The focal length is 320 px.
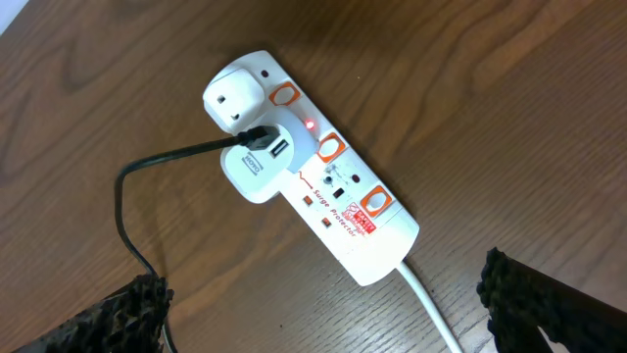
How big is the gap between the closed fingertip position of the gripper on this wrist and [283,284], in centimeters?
20.6

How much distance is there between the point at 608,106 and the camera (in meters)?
0.235

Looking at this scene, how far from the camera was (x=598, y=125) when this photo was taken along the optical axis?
0.778 feet

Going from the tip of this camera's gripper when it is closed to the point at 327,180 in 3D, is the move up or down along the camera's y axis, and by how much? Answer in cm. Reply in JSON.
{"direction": "up", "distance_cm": 3.0}

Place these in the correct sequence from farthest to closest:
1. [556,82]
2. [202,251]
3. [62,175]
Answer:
[62,175]
[202,251]
[556,82]

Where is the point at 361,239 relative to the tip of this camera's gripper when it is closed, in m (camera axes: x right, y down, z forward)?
(0.039, 0.015, 0.152)

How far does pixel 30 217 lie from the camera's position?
13.31 inches

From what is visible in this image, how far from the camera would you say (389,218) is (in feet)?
0.801

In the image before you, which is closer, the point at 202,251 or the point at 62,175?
the point at 202,251

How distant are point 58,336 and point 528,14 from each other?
1.059ft

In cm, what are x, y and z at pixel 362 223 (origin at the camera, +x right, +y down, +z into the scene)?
(4.1, 3.7, 24.6)

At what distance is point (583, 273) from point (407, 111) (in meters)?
0.185

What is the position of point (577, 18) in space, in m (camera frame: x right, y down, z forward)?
(0.200, -0.118, 0.237)

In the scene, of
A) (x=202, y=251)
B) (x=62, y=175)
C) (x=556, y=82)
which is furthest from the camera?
(x=62, y=175)

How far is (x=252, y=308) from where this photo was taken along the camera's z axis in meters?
0.295

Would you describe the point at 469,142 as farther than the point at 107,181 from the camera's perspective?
No

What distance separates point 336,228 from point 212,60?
188 millimetres

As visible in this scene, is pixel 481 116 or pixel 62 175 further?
pixel 62 175

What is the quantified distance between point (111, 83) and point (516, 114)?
0.366m

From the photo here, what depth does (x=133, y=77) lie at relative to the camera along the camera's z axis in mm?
306

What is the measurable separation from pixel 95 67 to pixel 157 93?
0.074m

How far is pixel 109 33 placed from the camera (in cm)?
30.8

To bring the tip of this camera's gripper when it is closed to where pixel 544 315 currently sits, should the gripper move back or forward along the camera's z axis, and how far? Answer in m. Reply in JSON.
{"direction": "back", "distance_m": 0.028}

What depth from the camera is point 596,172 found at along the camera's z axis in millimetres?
239

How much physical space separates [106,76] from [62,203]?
14.1 centimetres

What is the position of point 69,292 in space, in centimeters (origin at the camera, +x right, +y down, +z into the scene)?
(-25.7, 12.5, 33.4)

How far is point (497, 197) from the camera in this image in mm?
252
